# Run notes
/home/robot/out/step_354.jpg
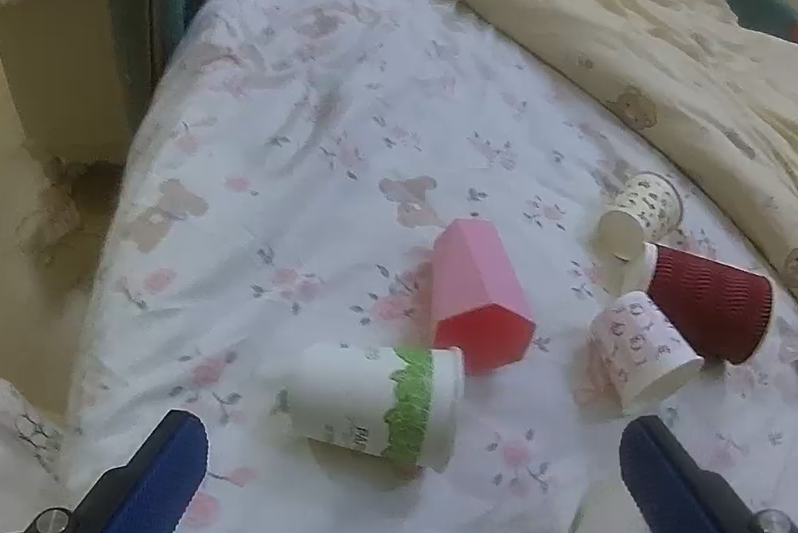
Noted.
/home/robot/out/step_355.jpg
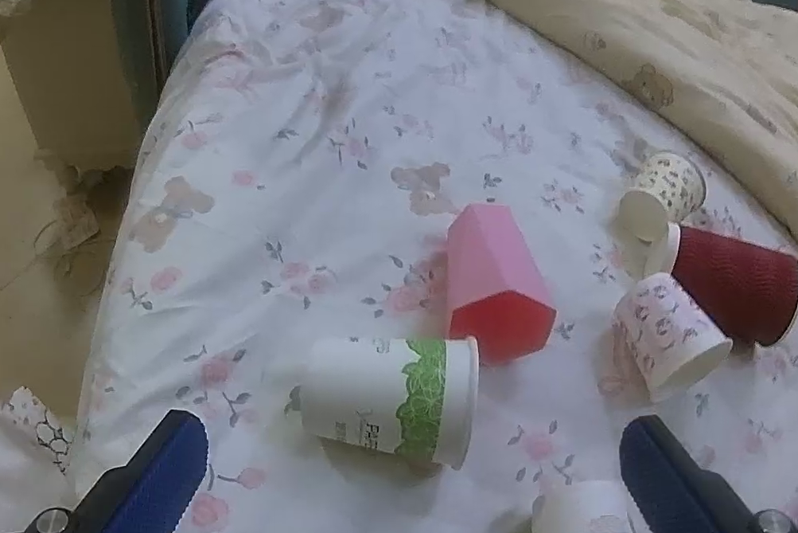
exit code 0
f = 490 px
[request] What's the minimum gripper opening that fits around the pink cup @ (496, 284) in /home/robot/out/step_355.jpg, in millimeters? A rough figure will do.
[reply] 59 mm
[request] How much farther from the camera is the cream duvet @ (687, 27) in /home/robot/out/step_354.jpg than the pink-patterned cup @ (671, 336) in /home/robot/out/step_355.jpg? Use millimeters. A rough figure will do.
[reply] 480 mm
